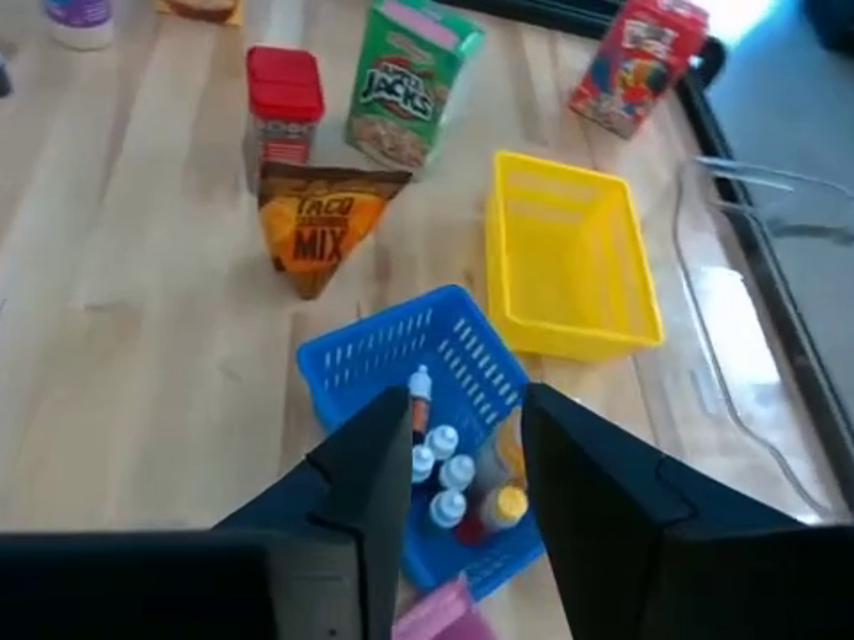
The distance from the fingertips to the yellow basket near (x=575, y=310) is 35.3 cm.
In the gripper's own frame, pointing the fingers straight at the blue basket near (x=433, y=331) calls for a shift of 0.4 cm left and 8.3 cm down.
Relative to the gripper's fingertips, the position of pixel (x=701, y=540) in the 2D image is lower.
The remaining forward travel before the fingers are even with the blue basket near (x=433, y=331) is 24.9 cm.
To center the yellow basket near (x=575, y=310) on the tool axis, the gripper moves 10.6 cm right and 9.5 cm down.
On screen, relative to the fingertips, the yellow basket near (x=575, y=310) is higher.
